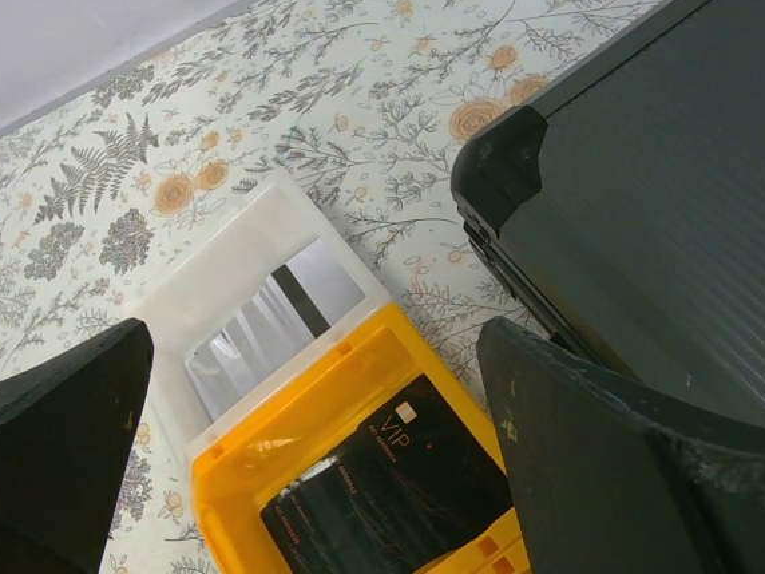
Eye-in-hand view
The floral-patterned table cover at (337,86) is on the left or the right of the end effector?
right
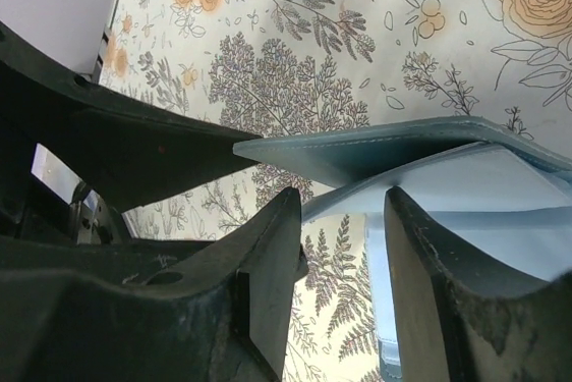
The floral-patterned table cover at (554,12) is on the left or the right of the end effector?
right
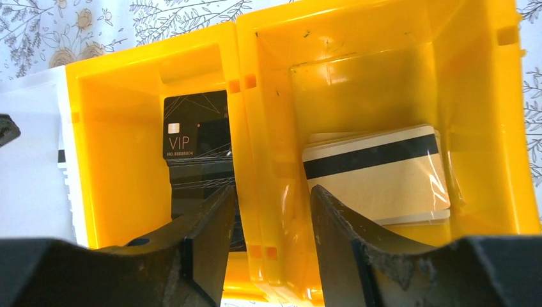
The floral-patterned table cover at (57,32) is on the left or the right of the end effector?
left
